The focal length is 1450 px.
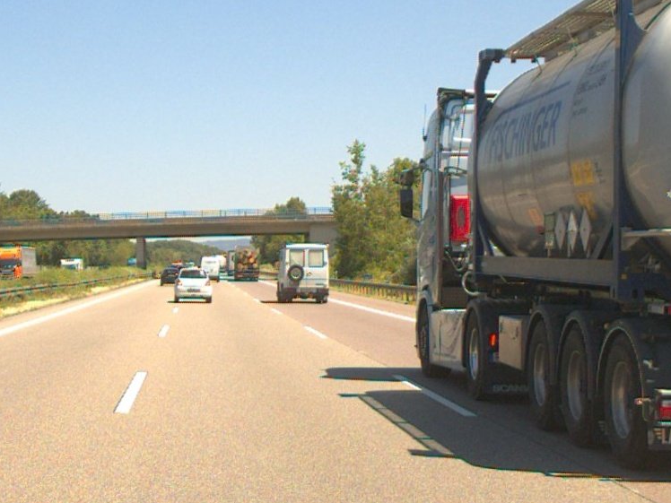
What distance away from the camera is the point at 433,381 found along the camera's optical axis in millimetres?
20413

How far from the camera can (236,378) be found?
2079cm

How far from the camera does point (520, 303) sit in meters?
20.1

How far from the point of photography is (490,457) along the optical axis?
1229 cm

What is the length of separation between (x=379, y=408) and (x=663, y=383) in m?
6.05

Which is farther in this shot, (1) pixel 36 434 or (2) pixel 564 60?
(2) pixel 564 60

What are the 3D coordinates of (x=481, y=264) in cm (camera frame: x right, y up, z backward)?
(195, -17, -1964)

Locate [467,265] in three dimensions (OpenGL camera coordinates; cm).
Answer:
(176, -18, -1956)

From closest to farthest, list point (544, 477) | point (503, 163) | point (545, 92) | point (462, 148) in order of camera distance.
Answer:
point (544, 477), point (545, 92), point (503, 163), point (462, 148)

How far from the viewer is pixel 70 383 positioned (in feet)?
63.9

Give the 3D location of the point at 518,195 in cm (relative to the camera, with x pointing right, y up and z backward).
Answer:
(195, 57, -1568)

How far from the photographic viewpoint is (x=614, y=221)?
477 inches

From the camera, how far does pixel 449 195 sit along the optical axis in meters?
19.7

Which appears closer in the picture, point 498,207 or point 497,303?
point 498,207

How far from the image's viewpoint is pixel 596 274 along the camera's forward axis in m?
12.8

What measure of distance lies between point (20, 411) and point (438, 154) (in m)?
7.97

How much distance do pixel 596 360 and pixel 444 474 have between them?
85.1 inches

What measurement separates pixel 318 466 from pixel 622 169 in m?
3.34

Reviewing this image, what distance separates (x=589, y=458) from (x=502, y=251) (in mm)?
4504

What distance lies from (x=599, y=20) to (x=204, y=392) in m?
6.83

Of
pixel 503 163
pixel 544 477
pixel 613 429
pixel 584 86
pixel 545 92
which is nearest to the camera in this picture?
pixel 544 477

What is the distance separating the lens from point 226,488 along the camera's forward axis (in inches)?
409

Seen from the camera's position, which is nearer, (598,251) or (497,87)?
(598,251)
